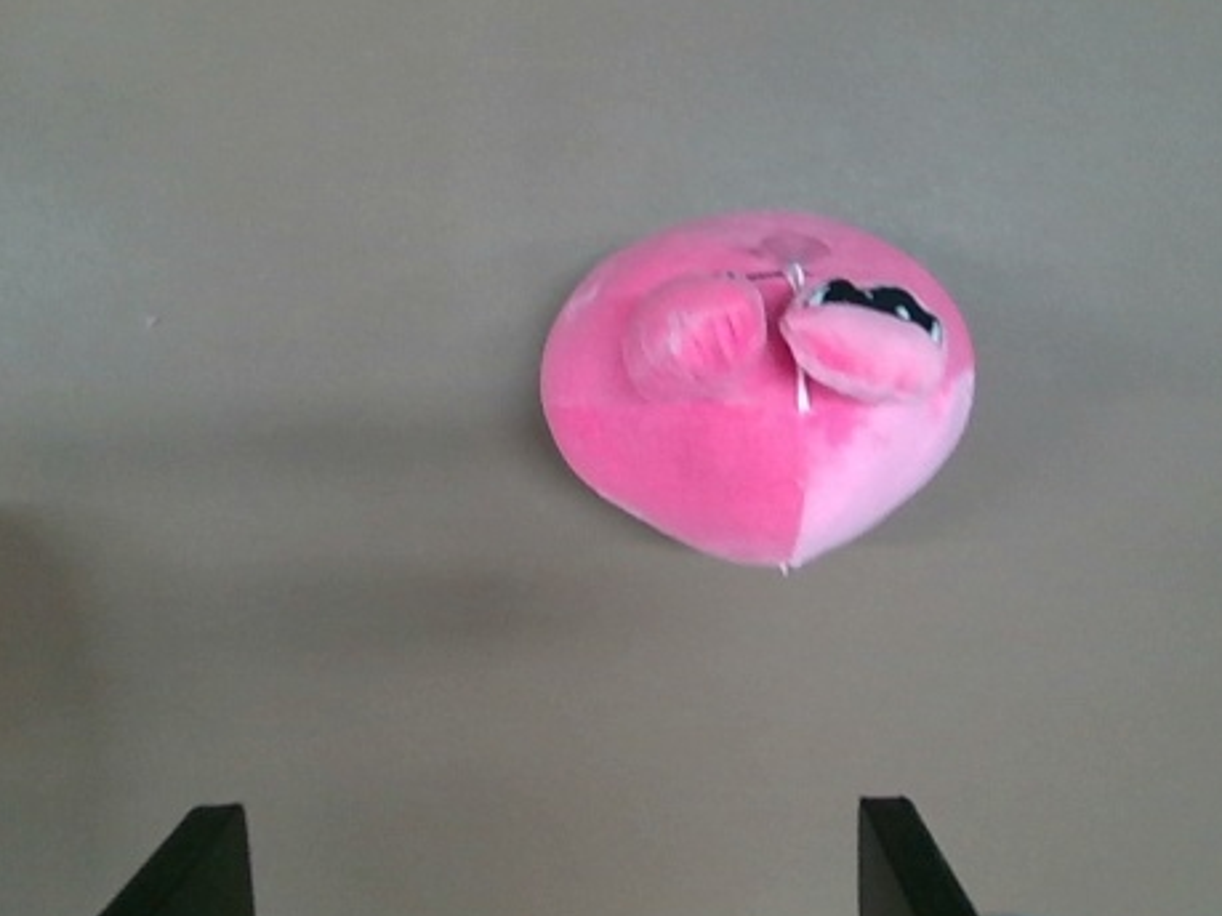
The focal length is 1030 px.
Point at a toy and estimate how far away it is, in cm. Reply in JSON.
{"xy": [757, 374], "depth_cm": 37.6}
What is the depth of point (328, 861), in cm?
57.1
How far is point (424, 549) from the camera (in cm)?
54.6
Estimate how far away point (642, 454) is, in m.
0.416
